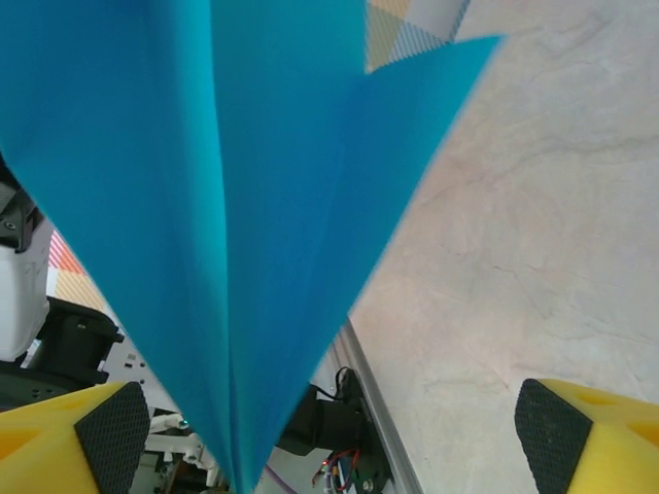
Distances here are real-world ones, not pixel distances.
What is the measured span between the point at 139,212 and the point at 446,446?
1.322ft

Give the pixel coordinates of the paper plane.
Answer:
[238, 205]

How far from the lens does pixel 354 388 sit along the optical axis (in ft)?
1.96

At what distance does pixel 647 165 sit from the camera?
28.1cm

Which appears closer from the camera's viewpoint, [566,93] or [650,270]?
[650,270]

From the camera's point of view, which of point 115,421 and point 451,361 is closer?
point 115,421

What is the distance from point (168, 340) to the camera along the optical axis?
77 millimetres

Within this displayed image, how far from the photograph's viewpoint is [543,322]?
0.33 metres

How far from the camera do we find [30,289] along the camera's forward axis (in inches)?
13.31

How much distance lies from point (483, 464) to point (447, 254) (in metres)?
0.23

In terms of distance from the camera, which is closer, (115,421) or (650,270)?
(115,421)

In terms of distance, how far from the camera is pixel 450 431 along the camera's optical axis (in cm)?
39.1

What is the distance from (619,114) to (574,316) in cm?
16.2

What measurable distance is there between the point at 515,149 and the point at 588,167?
102 millimetres

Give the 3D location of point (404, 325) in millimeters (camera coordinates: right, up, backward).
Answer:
(105, -102, -533)

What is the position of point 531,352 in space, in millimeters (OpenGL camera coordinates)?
(169, -85, -328)

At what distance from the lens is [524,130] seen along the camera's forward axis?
16.37 inches

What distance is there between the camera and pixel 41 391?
384 millimetres
